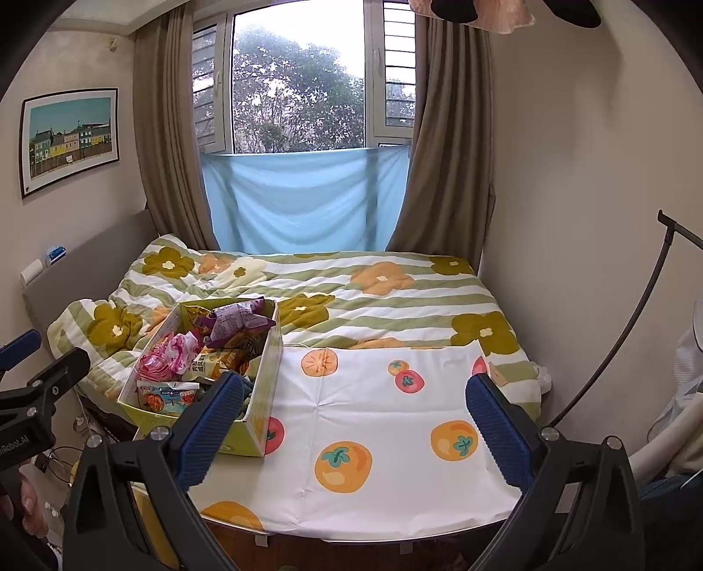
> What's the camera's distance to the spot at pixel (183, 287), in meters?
Estimated at 1.145 meters.
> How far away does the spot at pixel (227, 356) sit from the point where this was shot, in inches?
About 16.9 inches from the camera.
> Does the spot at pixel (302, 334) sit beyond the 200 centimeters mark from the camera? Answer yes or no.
no
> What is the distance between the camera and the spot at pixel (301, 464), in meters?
That's 0.372 meters.
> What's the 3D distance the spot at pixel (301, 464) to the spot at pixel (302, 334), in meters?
The distance is about 0.580 meters.
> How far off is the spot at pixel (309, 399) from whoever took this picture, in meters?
About 0.487 meters.
